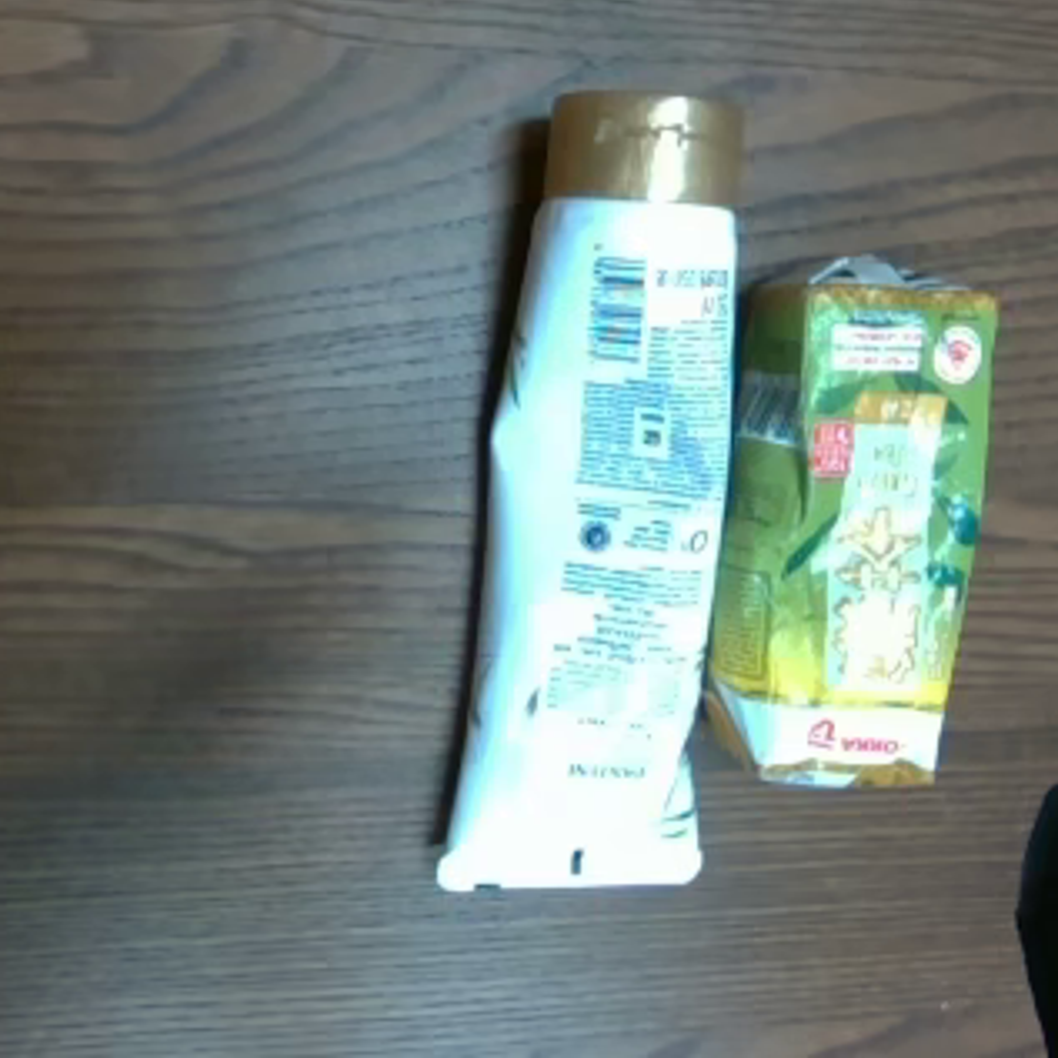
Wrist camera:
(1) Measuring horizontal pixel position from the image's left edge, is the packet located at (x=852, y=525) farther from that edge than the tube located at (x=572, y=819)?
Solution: yes
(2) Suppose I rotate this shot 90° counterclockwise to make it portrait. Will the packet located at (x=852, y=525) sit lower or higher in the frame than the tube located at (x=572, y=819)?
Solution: higher
